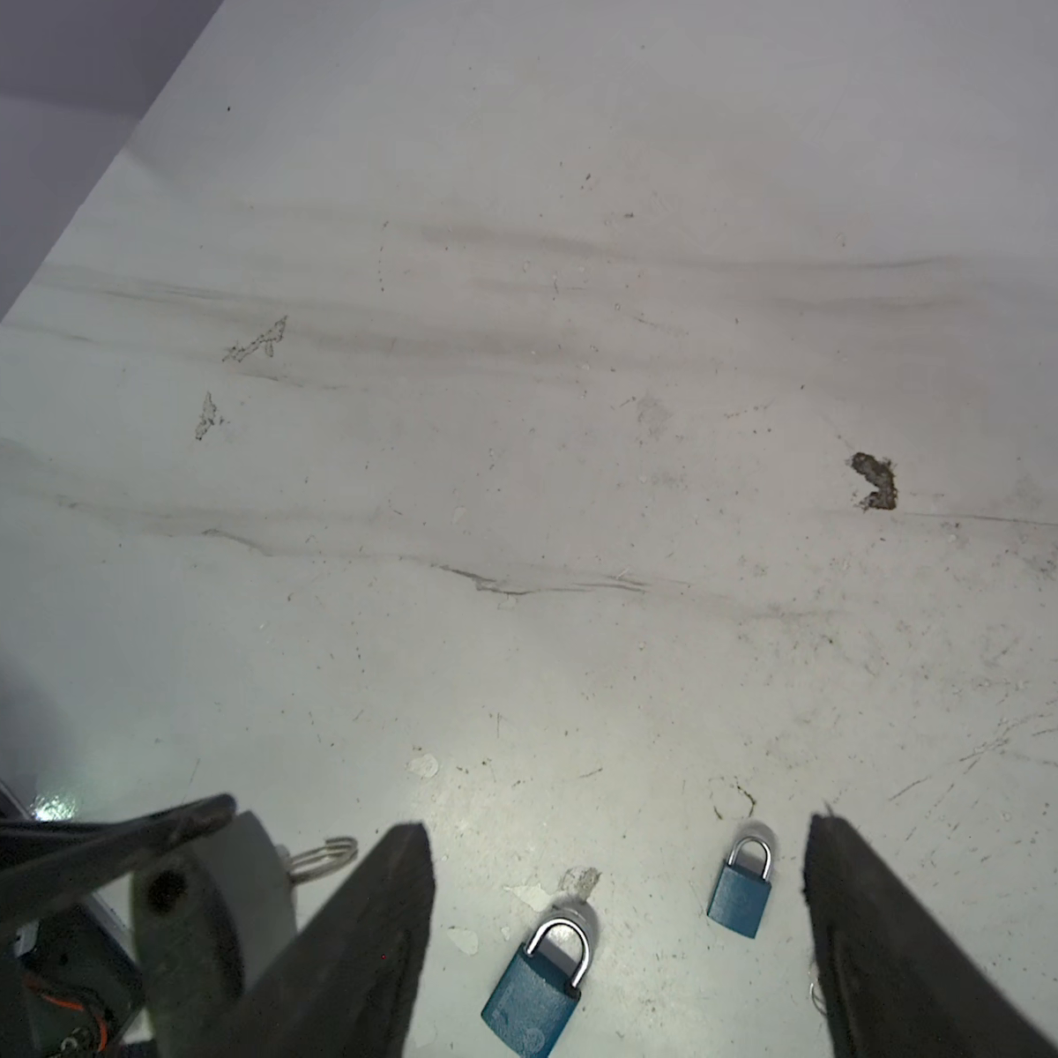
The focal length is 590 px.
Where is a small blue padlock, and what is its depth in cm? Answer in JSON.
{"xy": [536, 994], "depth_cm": 28.8}
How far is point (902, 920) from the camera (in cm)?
7.1
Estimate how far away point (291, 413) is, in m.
0.363
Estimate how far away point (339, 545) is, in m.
0.347
